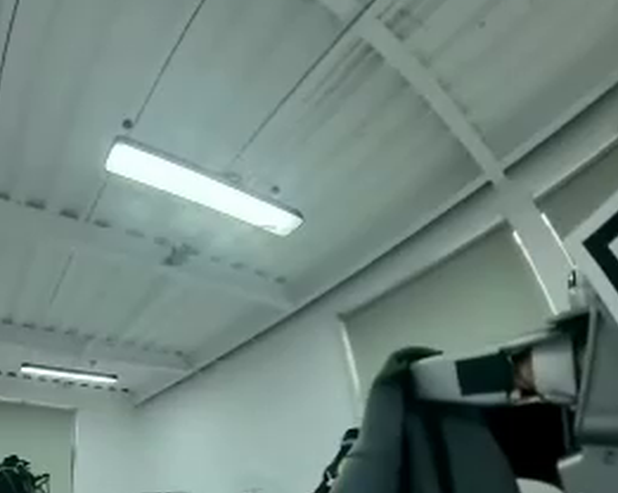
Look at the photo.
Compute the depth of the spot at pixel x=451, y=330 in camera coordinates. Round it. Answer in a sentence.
From where the picture was taken, the spot at pixel x=451, y=330 is about 2.6 meters away.
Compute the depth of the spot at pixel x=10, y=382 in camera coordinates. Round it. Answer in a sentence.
The distance between the lens and the spot at pixel x=10, y=382 is 3.2 meters.
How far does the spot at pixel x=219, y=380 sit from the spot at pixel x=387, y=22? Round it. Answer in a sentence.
The spot at pixel x=387, y=22 and the spot at pixel x=219, y=380 sit about 3.5 meters from each other.
